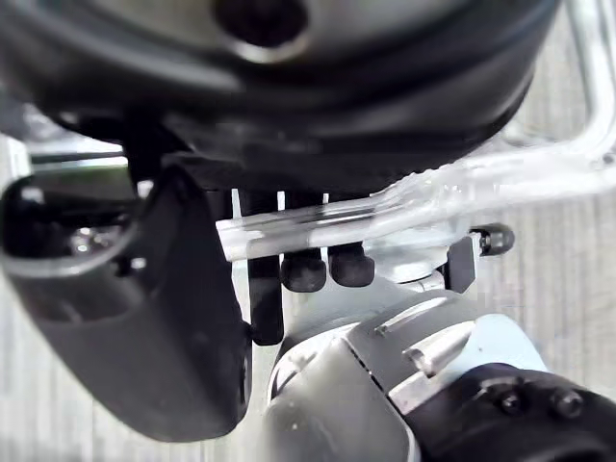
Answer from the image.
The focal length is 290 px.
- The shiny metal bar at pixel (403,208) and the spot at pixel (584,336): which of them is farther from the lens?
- The spot at pixel (584,336).
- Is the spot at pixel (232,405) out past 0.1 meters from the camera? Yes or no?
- No.
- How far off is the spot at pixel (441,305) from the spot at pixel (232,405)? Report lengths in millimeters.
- 106 millimeters.
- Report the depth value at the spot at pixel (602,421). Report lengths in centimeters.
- 8.3 centimeters.
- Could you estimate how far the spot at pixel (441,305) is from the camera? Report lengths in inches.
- 5.5 inches.
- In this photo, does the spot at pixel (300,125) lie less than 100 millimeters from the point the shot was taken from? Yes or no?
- Yes.
